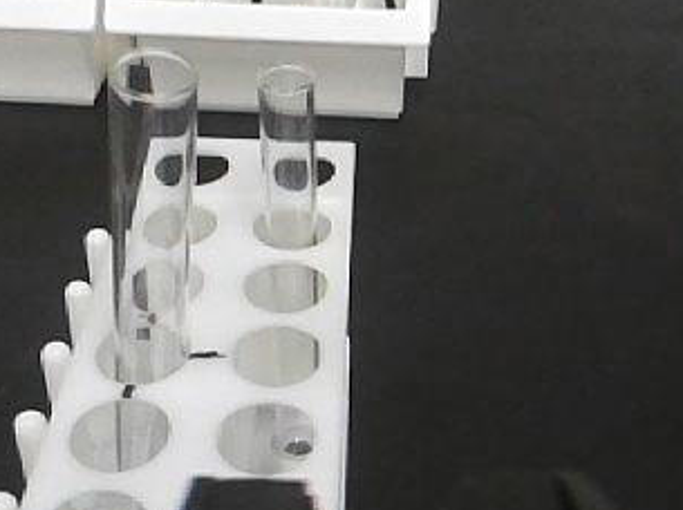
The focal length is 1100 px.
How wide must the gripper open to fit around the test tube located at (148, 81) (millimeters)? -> About 17 mm.
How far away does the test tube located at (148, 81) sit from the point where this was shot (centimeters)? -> About 23.0 cm.
